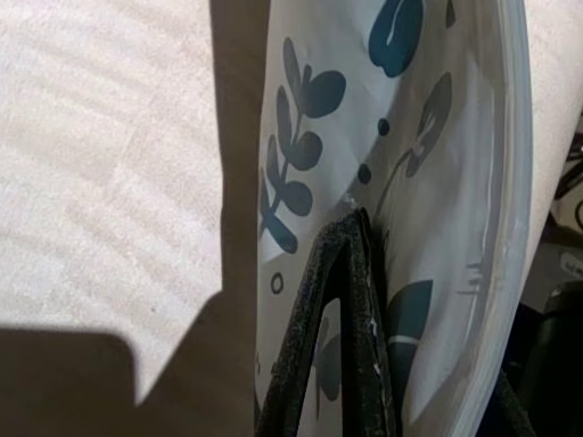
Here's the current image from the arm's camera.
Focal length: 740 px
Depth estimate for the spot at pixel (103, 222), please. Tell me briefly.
Roughly 0.178 m.
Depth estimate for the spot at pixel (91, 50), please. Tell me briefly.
Roughly 0.186 m.
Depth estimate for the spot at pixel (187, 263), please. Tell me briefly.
Roughly 0.183 m.
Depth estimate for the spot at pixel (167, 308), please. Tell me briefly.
Roughly 0.179 m.
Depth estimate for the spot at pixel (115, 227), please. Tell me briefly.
Roughly 0.179 m.
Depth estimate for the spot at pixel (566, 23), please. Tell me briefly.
Roughly 0.241 m.
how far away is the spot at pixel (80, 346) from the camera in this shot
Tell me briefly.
0.171 m, roughly.
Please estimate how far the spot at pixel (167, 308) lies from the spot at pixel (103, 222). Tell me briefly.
roughly 0.026 m
